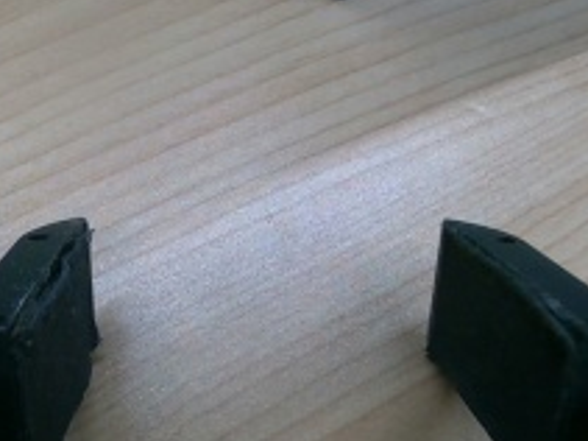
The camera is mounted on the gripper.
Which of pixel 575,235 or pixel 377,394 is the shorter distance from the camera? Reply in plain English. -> In the comparison between pixel 575,235 and pixel 377,394, the closer to the camera is pixel 377,394.
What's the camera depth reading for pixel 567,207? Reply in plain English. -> The scene depth at pixel 567,207 is 13.0 centimetres.
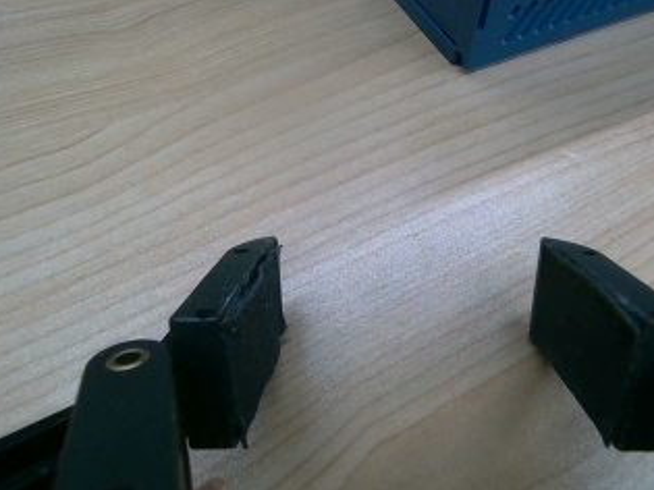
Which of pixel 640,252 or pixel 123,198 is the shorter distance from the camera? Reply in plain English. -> In the comparison between pixel 640,252 and pixel 123,198, the closer to the camera is pixel 640,252.
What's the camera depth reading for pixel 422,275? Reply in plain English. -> The scene depth at pixel 422,275 is 11.1 centimetres.
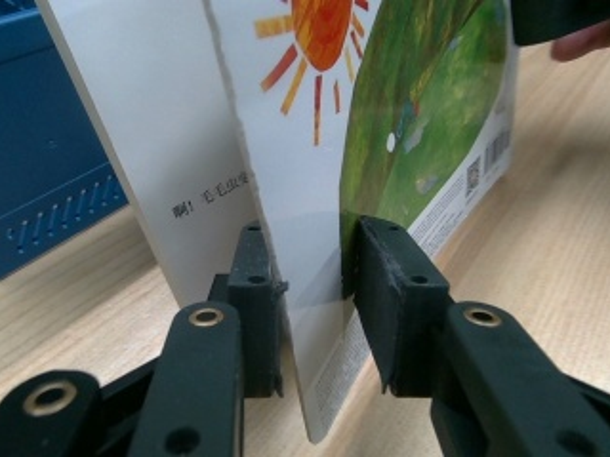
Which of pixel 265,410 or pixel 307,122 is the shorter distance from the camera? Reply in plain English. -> In the comparison between pixel 265,410 and pixel 307,122, the closer to the camera is pixel 307,122.
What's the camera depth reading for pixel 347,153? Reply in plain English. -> The scene depth at pixel 347,153 is 8.7 centimetres.
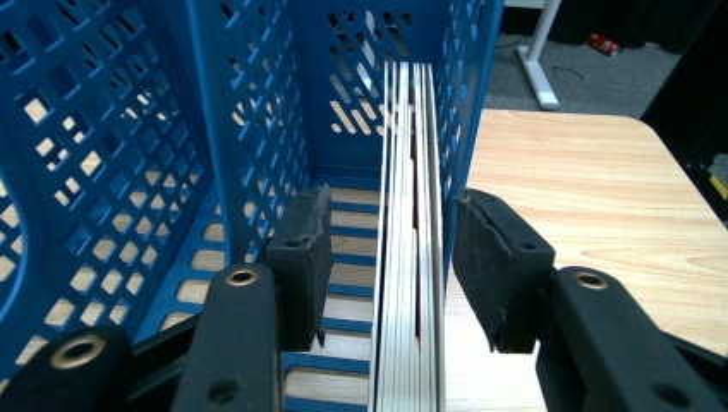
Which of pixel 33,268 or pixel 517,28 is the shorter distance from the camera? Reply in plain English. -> In the comparison between pixel 33,268 and pixel 517,28, the closer to the camera is pixel 33,268.
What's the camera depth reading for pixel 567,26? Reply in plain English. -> The scene depth at pixel 567,26 is 176.9 centimetres.
